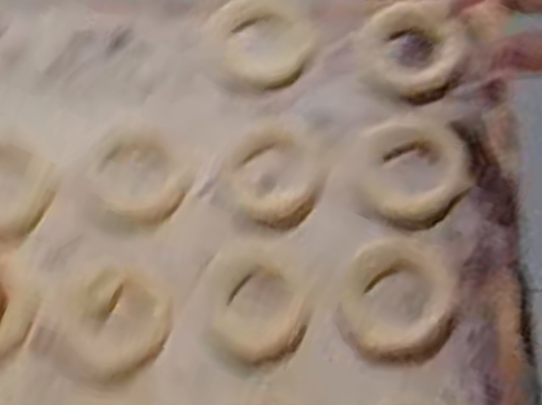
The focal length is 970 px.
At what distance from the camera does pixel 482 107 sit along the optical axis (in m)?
0.60

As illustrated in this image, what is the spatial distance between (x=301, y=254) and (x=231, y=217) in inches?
1.92

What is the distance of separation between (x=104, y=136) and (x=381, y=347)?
0.21m

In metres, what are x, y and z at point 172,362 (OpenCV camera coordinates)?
(-0.055, 0.090, 0.545)

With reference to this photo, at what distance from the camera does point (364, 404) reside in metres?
0.52

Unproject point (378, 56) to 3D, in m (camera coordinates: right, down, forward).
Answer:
(0.067, -0.092, 0.606)

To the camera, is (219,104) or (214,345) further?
(219,104)

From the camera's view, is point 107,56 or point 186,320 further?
point 107,56

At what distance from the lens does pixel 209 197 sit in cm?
58.9

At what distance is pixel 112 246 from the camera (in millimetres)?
575

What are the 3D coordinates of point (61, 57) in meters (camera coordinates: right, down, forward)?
(-0.135, -0.093, 0.626)

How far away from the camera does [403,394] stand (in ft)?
1.72

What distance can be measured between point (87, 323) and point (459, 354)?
211mm

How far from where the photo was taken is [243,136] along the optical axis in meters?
0.60

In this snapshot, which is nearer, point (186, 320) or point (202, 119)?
point (186, 320)

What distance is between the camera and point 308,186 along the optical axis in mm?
585

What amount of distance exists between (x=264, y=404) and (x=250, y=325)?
4.5 cm

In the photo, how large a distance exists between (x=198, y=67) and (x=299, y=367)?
20.7cm

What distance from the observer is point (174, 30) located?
63.5 centimetres

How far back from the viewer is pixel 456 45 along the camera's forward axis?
60.7cm

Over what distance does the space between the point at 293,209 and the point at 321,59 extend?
101 millimetres
